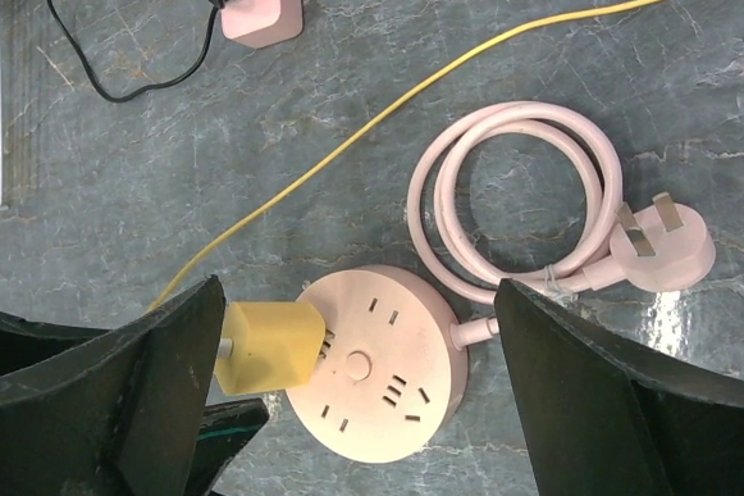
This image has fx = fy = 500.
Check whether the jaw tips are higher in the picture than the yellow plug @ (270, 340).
Yes.
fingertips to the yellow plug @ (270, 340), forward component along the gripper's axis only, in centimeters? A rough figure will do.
Looking down the gripper's axis, the fingertips are behind the yellow plug @ (270, 340) by 3 cm.
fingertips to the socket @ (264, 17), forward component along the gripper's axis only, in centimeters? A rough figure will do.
Looking down the gripper's axis, the fingertips are behind the socket @ (264, 17) by 20 cm.
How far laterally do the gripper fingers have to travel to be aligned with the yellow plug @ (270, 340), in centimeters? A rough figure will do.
The lateral offset of the yellow plug @ (270, 340) from the gripper fingertips is 4 cm left.
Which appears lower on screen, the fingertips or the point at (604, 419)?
The point at (604, 419) is lower in the picture.
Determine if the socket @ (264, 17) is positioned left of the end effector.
Yes
